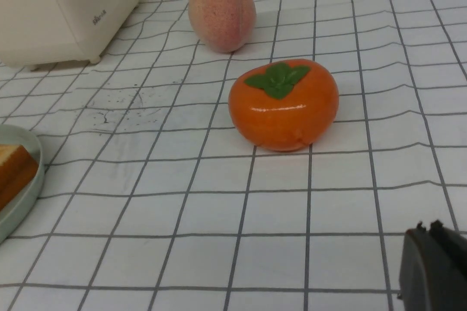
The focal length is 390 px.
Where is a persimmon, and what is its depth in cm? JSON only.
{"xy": [284, 94], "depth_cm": 28.6}
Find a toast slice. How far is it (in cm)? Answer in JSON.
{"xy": [13, 164], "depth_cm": 32.3}
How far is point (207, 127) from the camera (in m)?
0.36
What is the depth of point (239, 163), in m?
0.32
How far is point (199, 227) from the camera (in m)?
0.28
